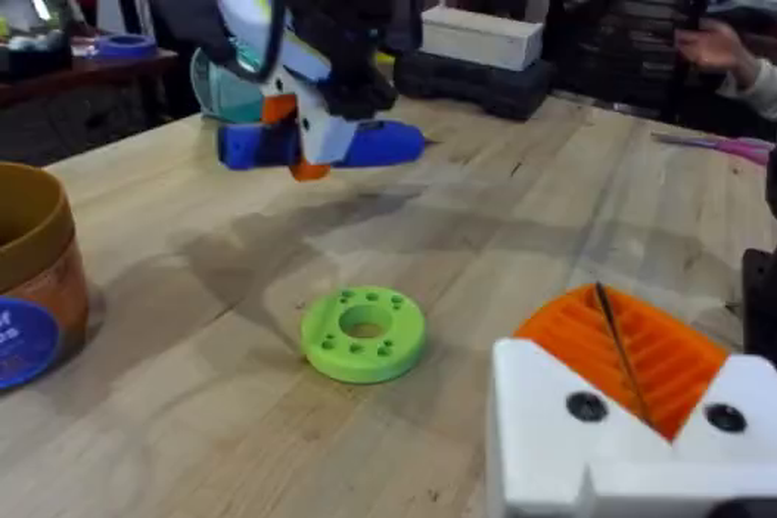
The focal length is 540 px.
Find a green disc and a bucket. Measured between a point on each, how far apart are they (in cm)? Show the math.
Green disc: pixel (364, 323), depth ≈ 40.4 cm
Bucket: pixel (44, 292), depth ≈ 31.9 cm
Difference in the image plane ≈ 17.6 cm
Depth difference = 40.4 - 31.9 = 8.5 cm
Total distance = sqrt(difference in the image plane^2 + depth difference^2) = sqrt(17.6^2 + 8.5^2) = 19.5 cm
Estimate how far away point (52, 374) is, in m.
0.342
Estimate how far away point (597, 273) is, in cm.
51.0
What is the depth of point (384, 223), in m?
0.539
